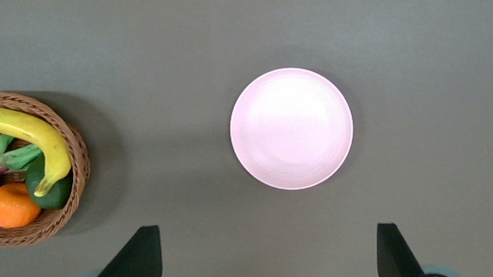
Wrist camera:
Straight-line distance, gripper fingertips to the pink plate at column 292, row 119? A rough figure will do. 0.44 m
